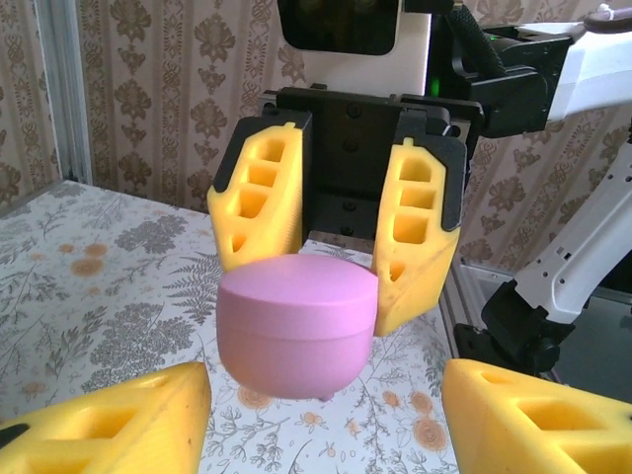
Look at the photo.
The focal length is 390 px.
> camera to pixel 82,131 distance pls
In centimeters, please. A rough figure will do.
~72 cm
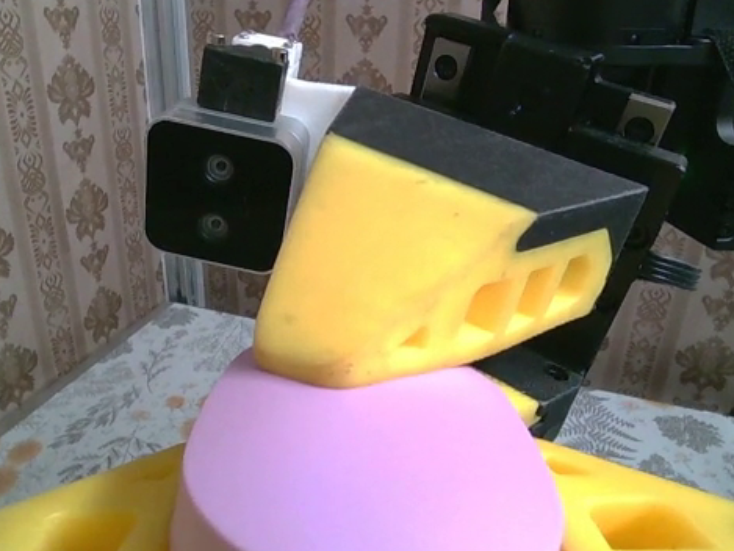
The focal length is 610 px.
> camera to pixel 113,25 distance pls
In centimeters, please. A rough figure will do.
~67 cm
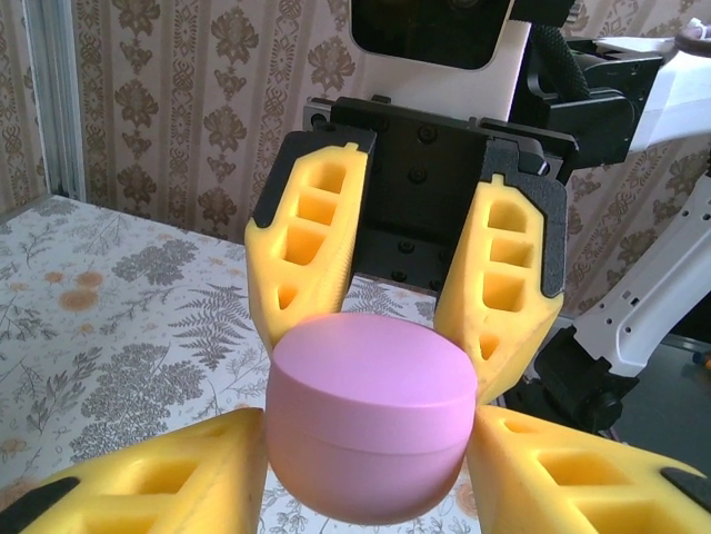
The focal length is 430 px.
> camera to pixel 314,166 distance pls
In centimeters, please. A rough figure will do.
~12 cm
